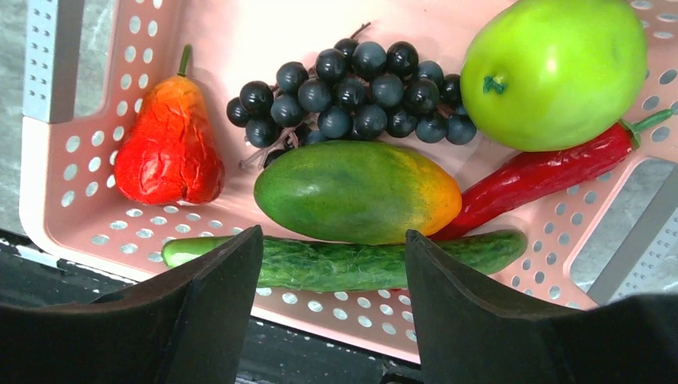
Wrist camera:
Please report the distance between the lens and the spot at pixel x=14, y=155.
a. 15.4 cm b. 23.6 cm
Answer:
b
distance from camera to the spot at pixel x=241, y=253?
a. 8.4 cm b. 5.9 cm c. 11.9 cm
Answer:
c
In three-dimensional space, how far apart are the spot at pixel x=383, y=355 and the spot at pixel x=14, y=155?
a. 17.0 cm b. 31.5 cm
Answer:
b
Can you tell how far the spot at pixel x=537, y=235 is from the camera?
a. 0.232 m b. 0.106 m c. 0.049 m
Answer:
a
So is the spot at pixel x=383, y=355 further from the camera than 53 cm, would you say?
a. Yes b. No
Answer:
b
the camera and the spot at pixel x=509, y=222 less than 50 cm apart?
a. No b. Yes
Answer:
b
